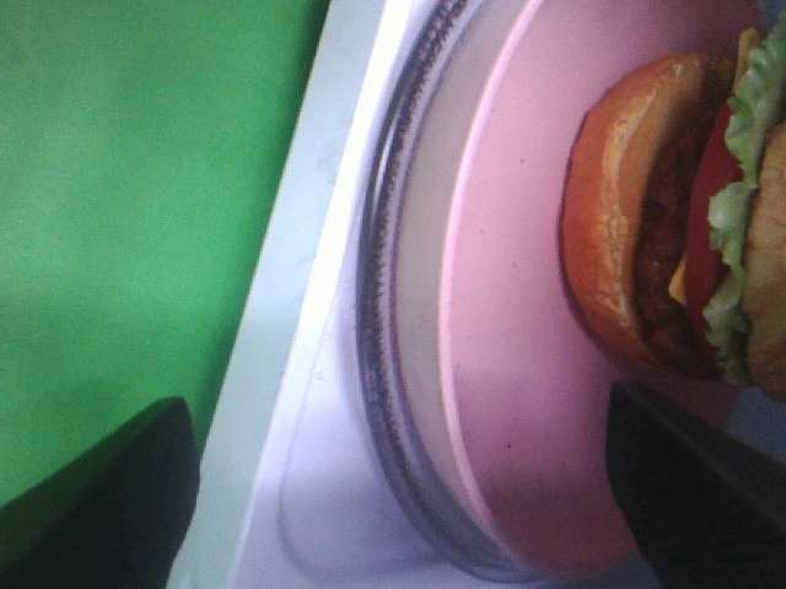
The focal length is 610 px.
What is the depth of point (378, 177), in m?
0.157
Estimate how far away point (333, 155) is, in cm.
16.0
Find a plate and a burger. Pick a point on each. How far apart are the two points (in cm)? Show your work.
Plate: pixel (486, 377), depth: about 19.1 cm
Burger: pixel (672, 227), depth: about 18.4 cm
Gap across the image: about 7.1 cm
Depth gap = 19.1 - 18.4 = 0.7 cm
Total distance = sqrt(gap across the image^2 + depth gap^2) = sqrt(7.1^2 + 0.7^2) = 7.1 cm
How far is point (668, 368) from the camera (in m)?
0.214
